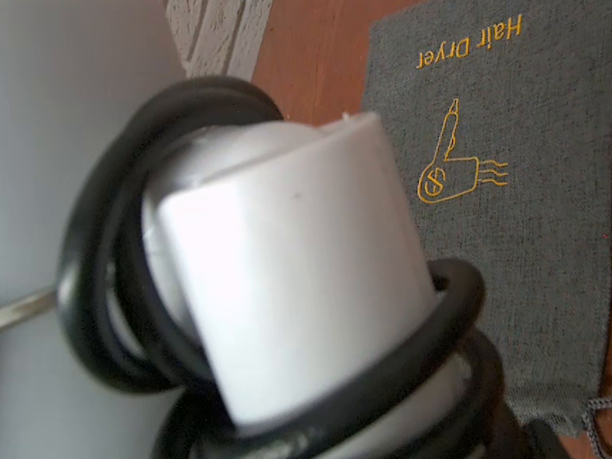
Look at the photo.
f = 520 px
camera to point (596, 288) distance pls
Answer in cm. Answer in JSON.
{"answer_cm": 20.7}
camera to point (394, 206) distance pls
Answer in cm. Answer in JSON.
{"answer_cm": 6.5}
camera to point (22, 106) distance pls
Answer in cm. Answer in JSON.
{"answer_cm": 7.2}
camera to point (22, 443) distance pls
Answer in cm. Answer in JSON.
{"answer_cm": 7.8}
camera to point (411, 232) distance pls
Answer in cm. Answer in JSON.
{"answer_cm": 6.8}
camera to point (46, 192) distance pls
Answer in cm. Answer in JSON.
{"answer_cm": 7.3}
